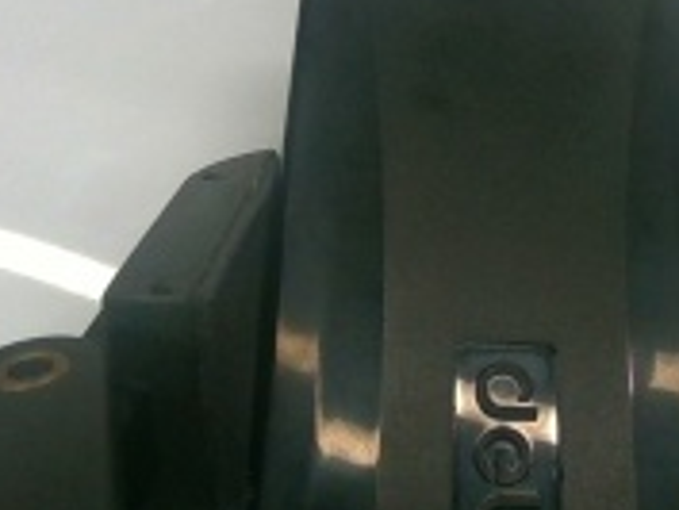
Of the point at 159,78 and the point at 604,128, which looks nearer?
the point at 604,128

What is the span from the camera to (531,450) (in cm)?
7.2

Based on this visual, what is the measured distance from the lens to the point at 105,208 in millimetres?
127

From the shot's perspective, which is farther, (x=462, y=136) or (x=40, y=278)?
(x=40, y=278)

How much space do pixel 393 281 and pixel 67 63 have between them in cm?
8.2

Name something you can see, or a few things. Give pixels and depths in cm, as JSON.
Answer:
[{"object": "glossy black plastic eraser block", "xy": [500, 324], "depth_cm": 7.6}]

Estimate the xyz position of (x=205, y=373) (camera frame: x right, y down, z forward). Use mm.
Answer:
(-11, 10, 70)

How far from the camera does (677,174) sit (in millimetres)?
80

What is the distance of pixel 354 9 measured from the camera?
0.300ft

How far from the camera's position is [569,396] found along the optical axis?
0.241 ft

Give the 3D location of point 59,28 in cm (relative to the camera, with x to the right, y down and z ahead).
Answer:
(-4.5, -3.7, 13.9)

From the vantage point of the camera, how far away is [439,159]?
0.083 m

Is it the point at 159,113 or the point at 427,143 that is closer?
the point at 427,143

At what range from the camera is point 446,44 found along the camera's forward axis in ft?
0.289

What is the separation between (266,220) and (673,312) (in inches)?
1.62

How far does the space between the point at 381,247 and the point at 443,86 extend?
1.9cm

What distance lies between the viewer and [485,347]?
0.076 meters

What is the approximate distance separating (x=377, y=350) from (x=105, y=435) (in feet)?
0.083
